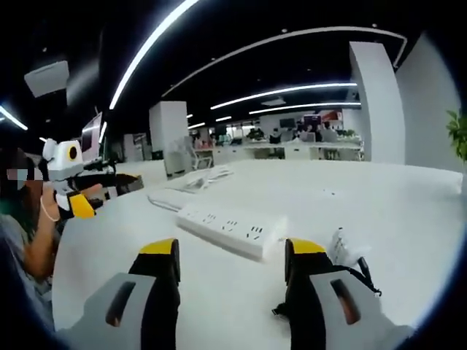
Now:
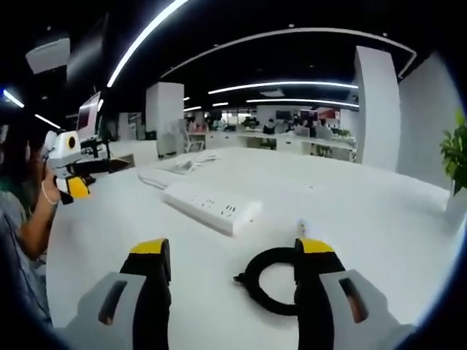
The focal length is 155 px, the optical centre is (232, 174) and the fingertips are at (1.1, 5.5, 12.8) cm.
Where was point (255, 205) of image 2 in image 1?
[281, 222]
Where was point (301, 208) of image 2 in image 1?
[328, 218]
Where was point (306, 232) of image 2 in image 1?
[344, 245]
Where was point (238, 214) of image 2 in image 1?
[266, 235]
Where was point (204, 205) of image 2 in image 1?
[225, 228]
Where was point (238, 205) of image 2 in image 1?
[264, 226]
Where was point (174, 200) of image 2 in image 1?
[189, 224]
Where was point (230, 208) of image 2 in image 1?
[257, 230]
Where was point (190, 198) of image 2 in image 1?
[207, 220]
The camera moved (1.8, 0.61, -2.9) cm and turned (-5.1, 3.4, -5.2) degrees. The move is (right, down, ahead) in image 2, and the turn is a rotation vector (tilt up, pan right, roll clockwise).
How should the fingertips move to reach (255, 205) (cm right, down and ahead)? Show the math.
In image 1: (281, 222)
Lens distortion: too large to triangulate
Depth ≈ 27.6 cm
Right of the camera ≈ 4.2 cm
Down from the camera ≈ 5.8 cm
From the fingertips = (right, down, depth) − fingertips = (4.2, 5.8, 27.6) − (1.1, 5.5, 12.8) = (3.1, 0.3, 14.8) cm
If I closed now, would that point be between the fingertips? no
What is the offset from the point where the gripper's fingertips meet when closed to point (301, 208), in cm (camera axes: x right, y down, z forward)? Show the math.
In image 1: (328, 218)
Lens distortion: too large to triangulate
Depth ≈ 29.0 cm
Right of the camera ≈ 14.2 cm
Down from the camera ≈ 7.1 cm
From the fingertips = (right, down, depth) − fingertips = (14.2, 7.1, 29.0) − (1.1, 5.5, 12.8) = (13.1, 1.6, 16.2) cm
If I closed now, would that point be between the fingertips? no
